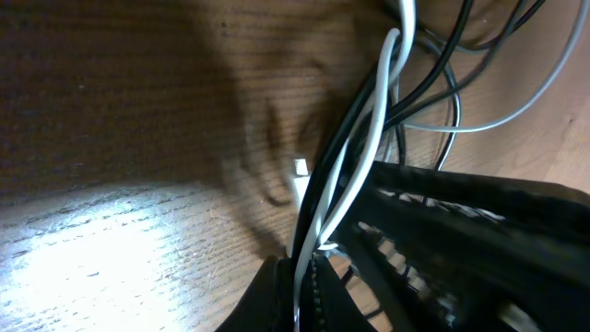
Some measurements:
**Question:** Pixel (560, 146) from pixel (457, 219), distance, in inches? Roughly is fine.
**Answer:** about 31 in

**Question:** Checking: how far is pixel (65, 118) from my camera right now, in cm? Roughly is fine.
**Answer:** about 7 cm

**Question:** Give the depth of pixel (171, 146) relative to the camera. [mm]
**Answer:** about 89 mm

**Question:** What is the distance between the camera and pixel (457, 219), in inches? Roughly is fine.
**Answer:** about 3 in

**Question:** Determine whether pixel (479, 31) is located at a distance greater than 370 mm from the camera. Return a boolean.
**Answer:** false

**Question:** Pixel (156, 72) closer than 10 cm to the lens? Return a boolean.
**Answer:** true

